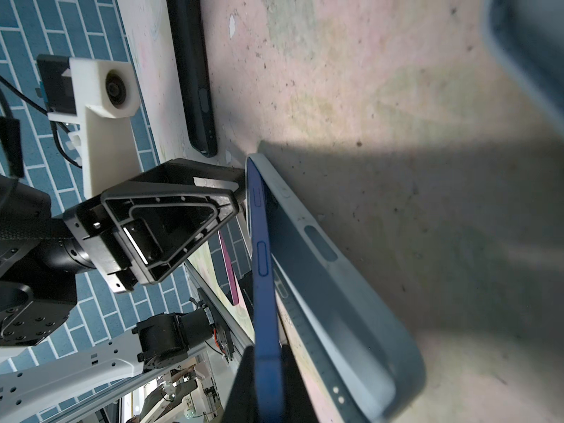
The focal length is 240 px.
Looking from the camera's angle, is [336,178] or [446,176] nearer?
[446,176]

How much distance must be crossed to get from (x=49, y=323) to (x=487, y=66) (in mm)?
315

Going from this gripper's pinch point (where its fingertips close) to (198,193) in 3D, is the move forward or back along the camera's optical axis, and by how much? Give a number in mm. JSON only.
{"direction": "forward", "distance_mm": 53}

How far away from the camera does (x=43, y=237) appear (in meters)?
0.16

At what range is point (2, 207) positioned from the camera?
0.14m

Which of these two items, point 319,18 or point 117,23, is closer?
point 319,18

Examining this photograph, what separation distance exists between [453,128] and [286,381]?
0.09 metres

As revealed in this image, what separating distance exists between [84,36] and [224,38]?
2.192ft

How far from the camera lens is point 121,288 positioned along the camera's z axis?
0.15m

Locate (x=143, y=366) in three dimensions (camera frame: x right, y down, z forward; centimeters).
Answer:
(-22.7, 23.7, 36.4)

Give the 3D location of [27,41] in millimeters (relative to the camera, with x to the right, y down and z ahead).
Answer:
(-585, -366, 523)

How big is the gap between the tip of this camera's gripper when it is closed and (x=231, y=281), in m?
0.22

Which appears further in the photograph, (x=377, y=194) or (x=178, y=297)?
(x=178, y=297)

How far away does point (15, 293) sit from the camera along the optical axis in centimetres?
16.6

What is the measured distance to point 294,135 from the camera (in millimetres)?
138

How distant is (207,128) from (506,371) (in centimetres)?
24.6

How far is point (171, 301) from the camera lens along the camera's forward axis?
73.5cm

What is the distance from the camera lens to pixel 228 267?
29.1 cm

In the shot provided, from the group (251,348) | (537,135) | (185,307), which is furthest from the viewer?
(185,307)

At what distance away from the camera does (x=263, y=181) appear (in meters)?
0.14

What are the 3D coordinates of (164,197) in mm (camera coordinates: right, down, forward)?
(-74, -8, 145)

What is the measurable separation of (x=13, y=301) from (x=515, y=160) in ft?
0.96

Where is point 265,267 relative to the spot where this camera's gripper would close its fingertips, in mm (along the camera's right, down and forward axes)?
(1, -35, -6)

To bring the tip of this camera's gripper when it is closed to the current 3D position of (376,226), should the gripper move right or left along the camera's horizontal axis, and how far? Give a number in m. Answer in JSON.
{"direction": "right", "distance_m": 0.048}

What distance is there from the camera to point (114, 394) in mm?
583

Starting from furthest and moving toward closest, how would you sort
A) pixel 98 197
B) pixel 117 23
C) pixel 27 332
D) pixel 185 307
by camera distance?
pixel 185 307 → pixel 117 23 → pixel 27 332 → pixel 98 197
